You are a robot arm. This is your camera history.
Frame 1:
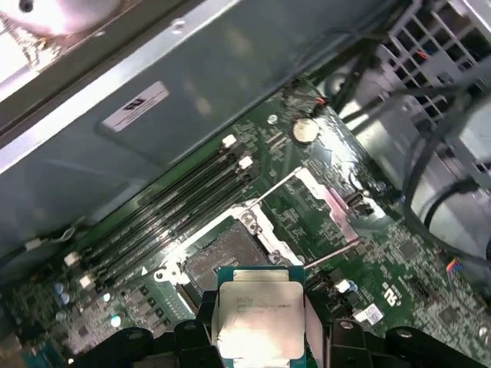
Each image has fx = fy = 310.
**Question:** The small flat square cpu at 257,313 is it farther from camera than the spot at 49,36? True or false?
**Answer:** false

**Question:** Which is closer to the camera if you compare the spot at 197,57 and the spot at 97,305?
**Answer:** spot at 197,57

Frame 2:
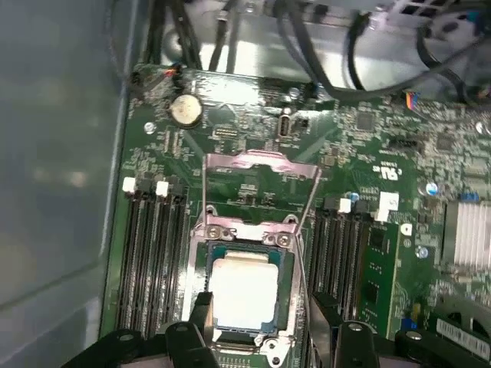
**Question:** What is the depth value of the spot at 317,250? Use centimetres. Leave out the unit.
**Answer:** 20

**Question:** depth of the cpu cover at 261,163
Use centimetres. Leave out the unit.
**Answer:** 21

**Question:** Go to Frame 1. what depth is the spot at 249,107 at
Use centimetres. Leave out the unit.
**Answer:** 24

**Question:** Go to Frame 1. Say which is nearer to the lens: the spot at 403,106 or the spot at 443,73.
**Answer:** spot at 443,73

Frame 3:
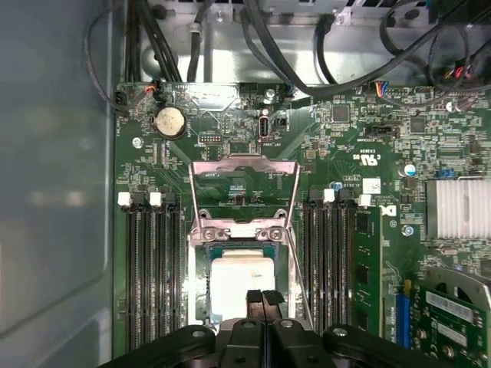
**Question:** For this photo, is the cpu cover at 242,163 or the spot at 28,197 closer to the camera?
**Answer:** spot at 28,197

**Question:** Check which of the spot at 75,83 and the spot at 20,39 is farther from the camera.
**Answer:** spot at 75,83

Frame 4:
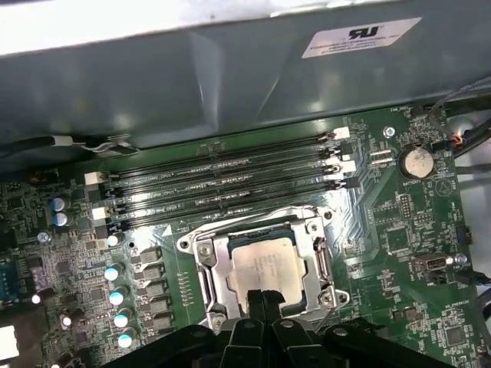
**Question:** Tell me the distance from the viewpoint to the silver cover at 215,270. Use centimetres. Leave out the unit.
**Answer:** 19

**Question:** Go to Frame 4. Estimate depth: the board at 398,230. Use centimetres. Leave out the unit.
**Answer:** 20

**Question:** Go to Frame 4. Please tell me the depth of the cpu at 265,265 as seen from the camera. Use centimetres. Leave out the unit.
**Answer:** 19

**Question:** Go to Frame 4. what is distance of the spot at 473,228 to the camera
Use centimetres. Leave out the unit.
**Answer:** 22

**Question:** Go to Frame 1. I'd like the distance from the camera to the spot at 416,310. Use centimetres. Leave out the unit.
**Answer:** 23

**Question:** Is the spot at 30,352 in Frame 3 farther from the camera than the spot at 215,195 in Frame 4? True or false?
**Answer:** false

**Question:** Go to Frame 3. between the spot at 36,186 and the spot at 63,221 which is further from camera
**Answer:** spot at 63,221

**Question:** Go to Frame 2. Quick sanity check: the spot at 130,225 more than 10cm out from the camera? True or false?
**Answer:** true

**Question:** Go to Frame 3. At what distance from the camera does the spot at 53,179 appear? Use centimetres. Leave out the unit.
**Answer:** 15

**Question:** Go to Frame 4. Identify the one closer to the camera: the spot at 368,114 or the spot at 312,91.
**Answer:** spot at 312,91

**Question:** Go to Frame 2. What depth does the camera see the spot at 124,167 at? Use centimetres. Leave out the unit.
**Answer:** 20

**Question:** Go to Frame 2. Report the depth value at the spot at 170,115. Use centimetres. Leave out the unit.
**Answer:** 20

